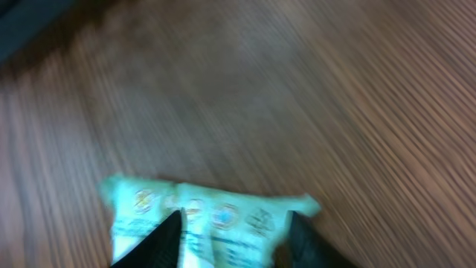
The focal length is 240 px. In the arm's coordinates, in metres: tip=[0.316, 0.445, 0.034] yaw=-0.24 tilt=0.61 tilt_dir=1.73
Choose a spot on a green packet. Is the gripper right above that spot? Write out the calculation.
Green packet: pixel (235, 227)
Where the gripper would land: (253, 206)
Offset right in the image ≈ -0.009 m
Offset up in the image ≈ -0.010 m
Image right, in the arm's axes = (cos(yaw), sin(yaw)) = (cos(-0.24), sin(-0.24)) = (0.971, -0.238)
Image up, in the arm's axes = (-sin(yaw), cos(yaw)) = (0.238, 0.971)
Move = offset right · image right + offset up · image up = -0.009 · (0.971, -0.238) + (-0.010) · (0.238, 0.971) = (-0.011, -0.008) m
Target = tip + move = (0.316, 0.445) + (-0.011, -0.008) = (0.305, 0.437) m
Length of the move = √((-0.011)² + (-0.008)²) = 0.014 m
Lined up (within 0.02 m)? 0.014 < 0.02, so yes
